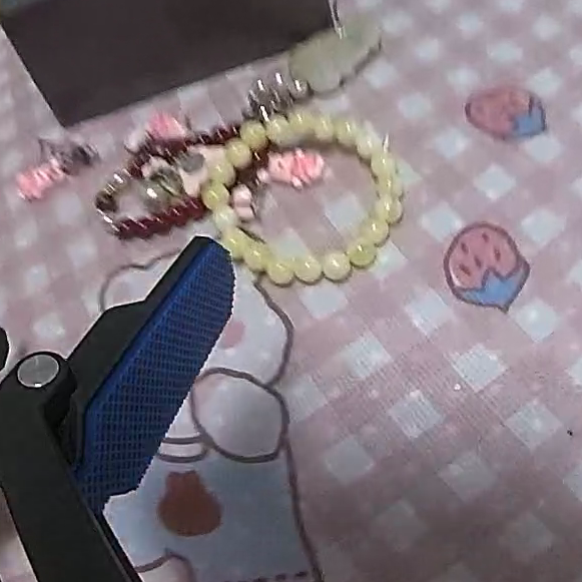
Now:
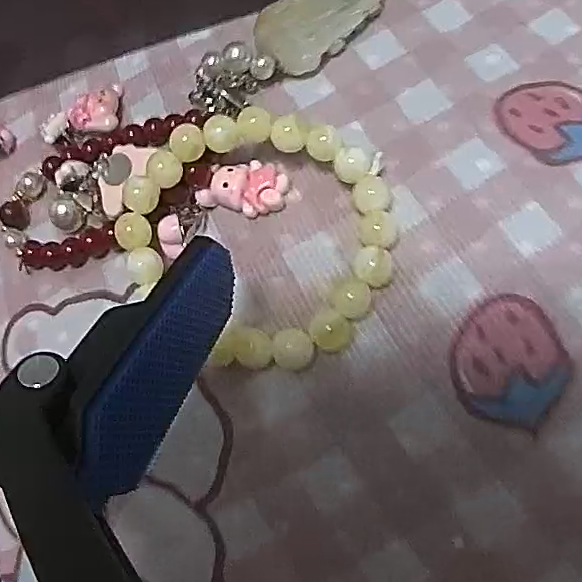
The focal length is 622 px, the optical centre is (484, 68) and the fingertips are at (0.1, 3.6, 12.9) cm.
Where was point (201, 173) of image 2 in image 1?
[262, 159]
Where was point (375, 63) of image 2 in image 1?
[378, 83]
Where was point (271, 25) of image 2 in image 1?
[301, 59]
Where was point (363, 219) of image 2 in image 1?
[379, 181]
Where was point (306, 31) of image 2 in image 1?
[327, 62]
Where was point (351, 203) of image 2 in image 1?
[369, 172]
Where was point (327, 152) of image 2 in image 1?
[352, 139]
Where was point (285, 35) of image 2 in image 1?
[313, 65]
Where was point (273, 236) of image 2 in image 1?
[315, 198]
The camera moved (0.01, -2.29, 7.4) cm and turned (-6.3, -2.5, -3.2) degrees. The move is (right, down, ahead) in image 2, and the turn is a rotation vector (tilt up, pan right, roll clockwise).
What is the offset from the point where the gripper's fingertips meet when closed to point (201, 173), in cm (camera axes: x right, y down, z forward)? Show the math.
Match in image 1: (262, 159)
Lens distortion: large, but it has little effect on this depth
Corrected for the turn = (262, 159) rotated by (6.3, 2.5, 3.2) degrees = (291, 78)
Parallax in y = 78 - 173 = -95 px
Pixels from centre = 78 - 68 = 10 px
Depth = (focal length × move down - pixels from centre × move ahead) / parallax = (622 × (-2.29) - 10 × 7.4) / (-95) = (-1424.38 - 74) / (-95) = -1498.38 / (-95) = 15.8 cm
Right of the camera ≈ -7.8 cm
Down from the camera ≈ 2.9 cm
From the fingertips = (right, down, depth) - fingertips = (-7.8, 2.9, 15.8) - (0.1, 3.6, 12.9) = (-7.9, -0.7, 2.9) cm
Between the fingers? no
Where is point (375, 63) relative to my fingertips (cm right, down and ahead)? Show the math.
Match in image 1: (378, 83)
Lens distortion: small
Corrected for the turn = (378, 83) rotated by (6.3, 2.5, 3.2) degrees = (407, 9)
Parallax in y = 9 - 63 = -54 px
Pixels from centre = 9 - 68 = -59 px
Depth = (focal length × move down - pixels from centre × move ahead) / parallax = (622 × (-2.29) - (-59) × 7.4) / (-54) = (-1424.38 - (-436.6)) / (-54) = -987.78 / (-54) = 18.3 cm
Right of the camera = (x - centre x) × depth / focal length = (375 - 484) × 18.3 / 622 = -3.2 cm
Down from the camera = (y - centre y) × depth / focal length = (63 - 68) × 18.3 / 622 = -0.1 cm
From the fingertips = (right, down, depth) - fingertips = (-3.2, -0.1, 18.3) - (0.1, 3.6, 12.9) = (-3.3, -3.7, 5.4) cm
Between the fingers? no
